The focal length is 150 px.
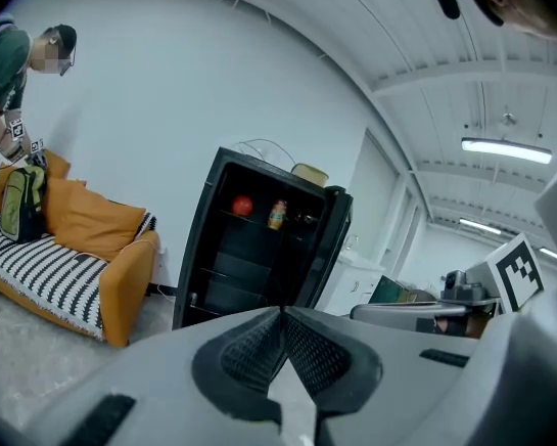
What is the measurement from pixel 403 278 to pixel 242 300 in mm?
4798

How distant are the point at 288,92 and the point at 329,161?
0.73 metres

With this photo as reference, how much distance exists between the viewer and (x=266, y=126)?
3.555 ft

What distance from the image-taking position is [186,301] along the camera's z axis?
412mm

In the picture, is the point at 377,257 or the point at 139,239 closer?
the point at 139,239

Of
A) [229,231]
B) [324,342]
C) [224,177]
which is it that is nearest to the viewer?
[324,342]

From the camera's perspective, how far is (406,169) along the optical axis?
2448 mm

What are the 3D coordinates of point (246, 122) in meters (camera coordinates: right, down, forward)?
(-0.230, -0.735, 1.012)

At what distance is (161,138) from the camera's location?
0.79 meters

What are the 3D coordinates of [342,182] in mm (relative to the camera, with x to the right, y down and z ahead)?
(704, -450, 1603)

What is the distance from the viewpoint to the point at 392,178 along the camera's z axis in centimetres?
254.3

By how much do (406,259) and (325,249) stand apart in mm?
4454

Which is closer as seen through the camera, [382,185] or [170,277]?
[170,277]

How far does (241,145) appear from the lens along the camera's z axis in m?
1.03

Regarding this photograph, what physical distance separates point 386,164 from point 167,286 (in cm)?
346.7

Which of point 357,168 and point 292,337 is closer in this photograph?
point 292,337

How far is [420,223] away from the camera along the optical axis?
3.37 m

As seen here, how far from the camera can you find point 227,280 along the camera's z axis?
70.2cm

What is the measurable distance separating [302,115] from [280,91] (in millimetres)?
270

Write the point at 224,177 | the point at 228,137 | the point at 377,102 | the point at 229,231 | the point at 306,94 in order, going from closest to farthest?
the point at 224,177 → the point at 229,231 → the point at 228,137 → the point at 306,94 → the point at 377,102

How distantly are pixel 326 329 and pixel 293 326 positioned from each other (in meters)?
0.03

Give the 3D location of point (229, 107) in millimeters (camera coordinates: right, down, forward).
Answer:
(-345, -816, 933)

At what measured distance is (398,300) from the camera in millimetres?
1798
